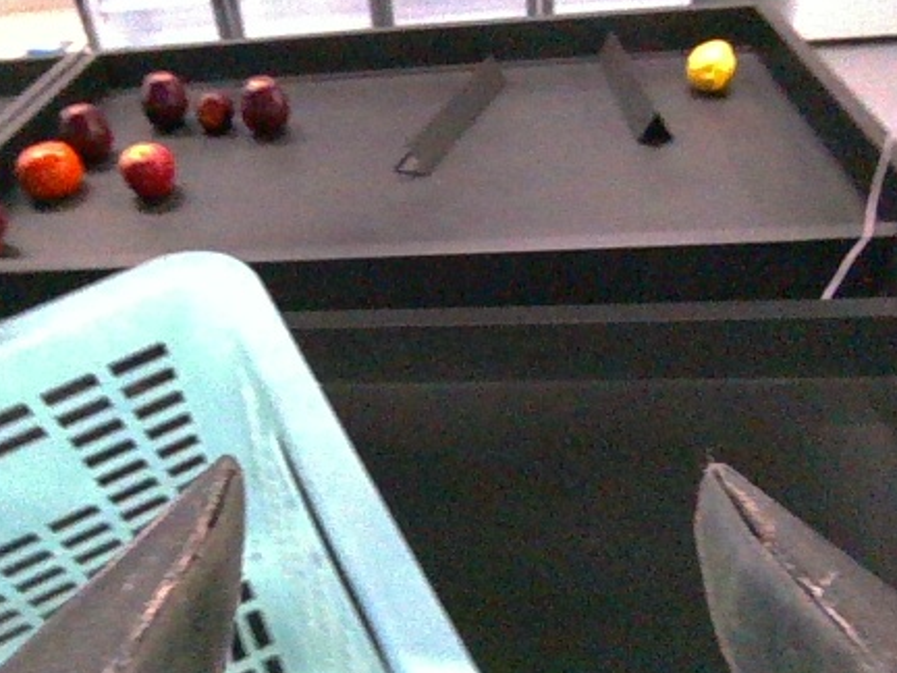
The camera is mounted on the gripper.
Q: Is the small reddish fruit at (x=48, y=169) less or more of a hazard to an arm working on the left side of the view than to one on the right?
A: more
Q: If you were moving the round red apple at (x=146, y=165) instead, would you move it left or right, as the camera sees it, to put it dead centre?
A: right
